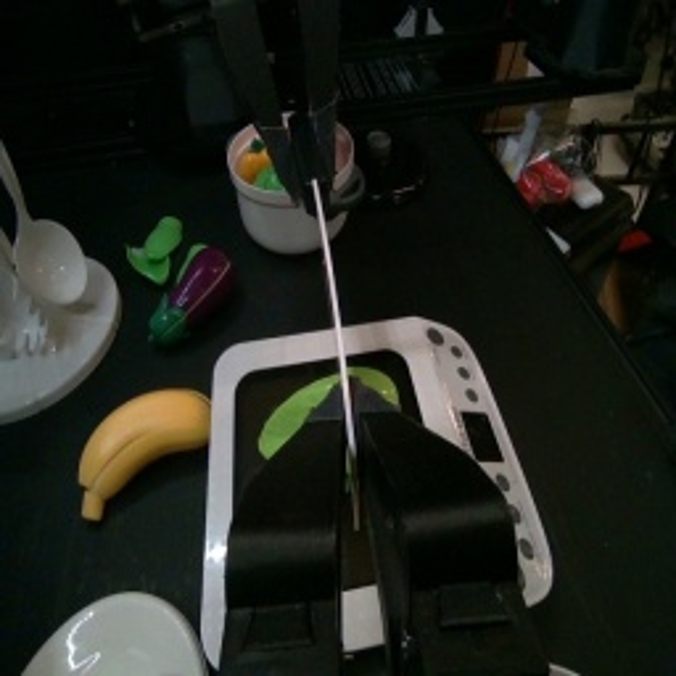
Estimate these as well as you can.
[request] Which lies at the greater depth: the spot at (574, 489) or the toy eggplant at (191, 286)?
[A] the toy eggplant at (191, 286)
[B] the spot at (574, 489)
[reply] A
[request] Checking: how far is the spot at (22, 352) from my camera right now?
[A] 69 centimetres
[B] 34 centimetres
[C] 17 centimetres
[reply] B
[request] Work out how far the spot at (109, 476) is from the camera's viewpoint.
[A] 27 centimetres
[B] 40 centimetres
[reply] A
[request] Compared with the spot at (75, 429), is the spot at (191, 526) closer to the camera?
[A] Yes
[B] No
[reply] A
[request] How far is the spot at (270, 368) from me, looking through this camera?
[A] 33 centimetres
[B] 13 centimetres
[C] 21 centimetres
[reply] A
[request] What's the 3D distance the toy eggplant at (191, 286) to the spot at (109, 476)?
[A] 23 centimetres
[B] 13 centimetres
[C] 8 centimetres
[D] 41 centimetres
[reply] B
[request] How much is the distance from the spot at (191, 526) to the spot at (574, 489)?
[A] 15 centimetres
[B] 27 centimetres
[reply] B
